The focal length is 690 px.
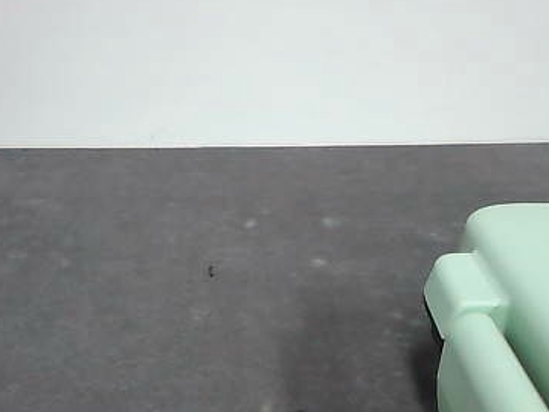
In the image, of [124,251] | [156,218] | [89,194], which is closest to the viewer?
[124,251]

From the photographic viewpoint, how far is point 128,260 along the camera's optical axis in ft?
1.574

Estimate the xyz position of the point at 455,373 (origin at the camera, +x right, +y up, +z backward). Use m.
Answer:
(0.074, -0.068, -0.277)

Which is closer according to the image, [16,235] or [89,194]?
[16,235]

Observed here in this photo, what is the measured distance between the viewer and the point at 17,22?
25.81 inches

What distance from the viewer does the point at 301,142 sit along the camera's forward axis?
72.1cm

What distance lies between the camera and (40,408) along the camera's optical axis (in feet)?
1.092

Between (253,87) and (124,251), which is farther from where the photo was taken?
(253,87)

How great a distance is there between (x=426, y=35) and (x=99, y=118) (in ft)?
1.074

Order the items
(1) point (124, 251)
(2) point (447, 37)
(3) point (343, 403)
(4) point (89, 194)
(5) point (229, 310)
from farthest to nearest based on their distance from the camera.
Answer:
(2) point (447, 37)
(4) point (89, 194)
(1) point (124, 251)
(5) point (229, 310)
(3) point (343, 403)

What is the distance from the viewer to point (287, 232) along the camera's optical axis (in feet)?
1.721

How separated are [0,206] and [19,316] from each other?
0.603 ft

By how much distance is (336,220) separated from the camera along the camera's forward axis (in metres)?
0.546

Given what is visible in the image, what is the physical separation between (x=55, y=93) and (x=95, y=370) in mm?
390

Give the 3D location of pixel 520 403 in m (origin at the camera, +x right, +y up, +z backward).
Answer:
(0.084, -0.067, -0.230)

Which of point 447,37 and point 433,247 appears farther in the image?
point 447,37

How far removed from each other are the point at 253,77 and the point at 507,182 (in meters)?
0.259

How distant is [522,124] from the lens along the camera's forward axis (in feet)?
2.397

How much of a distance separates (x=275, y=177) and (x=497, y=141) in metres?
0.258

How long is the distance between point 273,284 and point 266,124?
293mm

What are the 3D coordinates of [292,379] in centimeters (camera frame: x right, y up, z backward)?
(0.9, -9.1, -35.6)

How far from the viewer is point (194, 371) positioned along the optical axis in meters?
0.362

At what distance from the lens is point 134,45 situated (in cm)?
67.1
